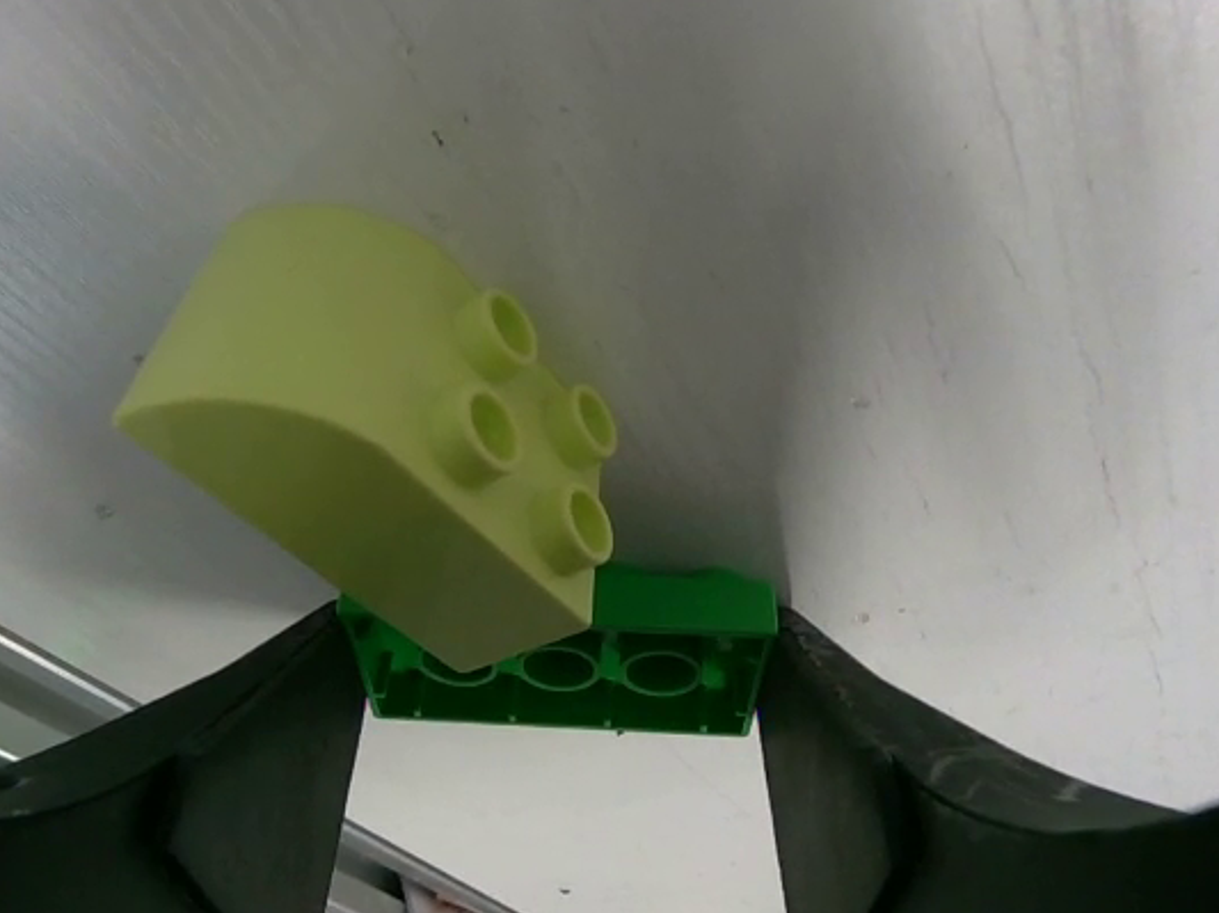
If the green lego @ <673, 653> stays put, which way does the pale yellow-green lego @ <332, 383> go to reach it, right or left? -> Right
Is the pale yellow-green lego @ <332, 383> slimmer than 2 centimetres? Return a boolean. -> False
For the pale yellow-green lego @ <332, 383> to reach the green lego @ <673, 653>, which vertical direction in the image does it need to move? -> Down
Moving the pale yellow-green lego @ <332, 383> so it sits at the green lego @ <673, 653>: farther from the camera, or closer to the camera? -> Farther
